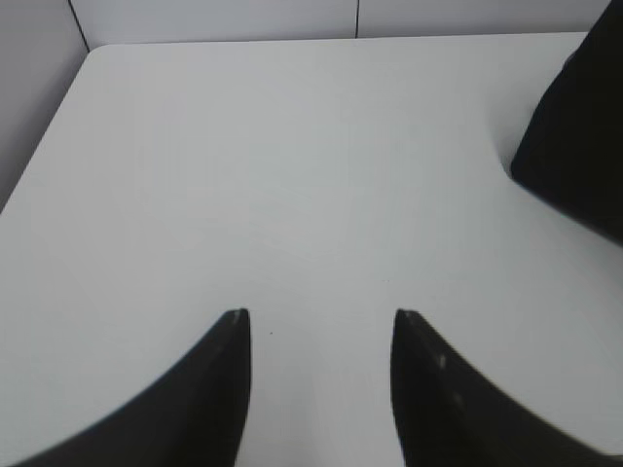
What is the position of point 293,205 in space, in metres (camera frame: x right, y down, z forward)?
(-0.019, -0.012, 0.495)

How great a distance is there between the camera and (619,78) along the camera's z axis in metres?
0.390

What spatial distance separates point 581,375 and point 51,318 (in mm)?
433

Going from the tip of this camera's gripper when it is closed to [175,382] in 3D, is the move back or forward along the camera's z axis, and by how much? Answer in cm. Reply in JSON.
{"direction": "back", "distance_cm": 3.7}

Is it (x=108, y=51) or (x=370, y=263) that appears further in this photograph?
(x=108, y=51)

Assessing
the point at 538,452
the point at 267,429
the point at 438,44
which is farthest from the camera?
the point at 438,44

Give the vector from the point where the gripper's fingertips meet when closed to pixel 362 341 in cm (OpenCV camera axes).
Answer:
(3.9, 6.6, 27.2)

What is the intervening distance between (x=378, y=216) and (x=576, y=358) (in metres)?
0.207

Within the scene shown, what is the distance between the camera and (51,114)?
645 mm

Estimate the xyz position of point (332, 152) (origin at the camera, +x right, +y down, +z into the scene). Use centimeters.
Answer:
(2.4, -7.5, 55.1)

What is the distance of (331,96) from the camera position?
2.049ft

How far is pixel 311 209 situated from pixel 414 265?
0.119 metres

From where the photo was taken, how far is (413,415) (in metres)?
0.099

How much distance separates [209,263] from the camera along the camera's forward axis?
0.449 m

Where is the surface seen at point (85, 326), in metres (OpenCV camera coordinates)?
(-0.191, 0.092, 0.408)

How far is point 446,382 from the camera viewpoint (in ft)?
0.275

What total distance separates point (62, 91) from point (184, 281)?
1.334 ft

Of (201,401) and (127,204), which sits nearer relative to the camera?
(201,401)

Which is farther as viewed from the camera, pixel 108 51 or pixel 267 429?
pixel 108 51

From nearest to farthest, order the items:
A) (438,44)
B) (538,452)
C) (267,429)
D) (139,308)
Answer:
(538,452), (267,429), (139,308), (438,44)

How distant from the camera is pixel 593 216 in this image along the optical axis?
1.497 feet

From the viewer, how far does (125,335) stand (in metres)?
0.401

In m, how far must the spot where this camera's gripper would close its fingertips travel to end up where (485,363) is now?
0.301

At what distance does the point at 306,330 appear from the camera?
1.313 feet

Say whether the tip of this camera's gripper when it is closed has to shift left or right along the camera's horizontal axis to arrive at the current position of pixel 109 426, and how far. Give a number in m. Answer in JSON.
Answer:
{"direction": "left", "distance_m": 0.032}

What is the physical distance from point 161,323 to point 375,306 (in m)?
0.183

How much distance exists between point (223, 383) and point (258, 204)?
1.351 ft
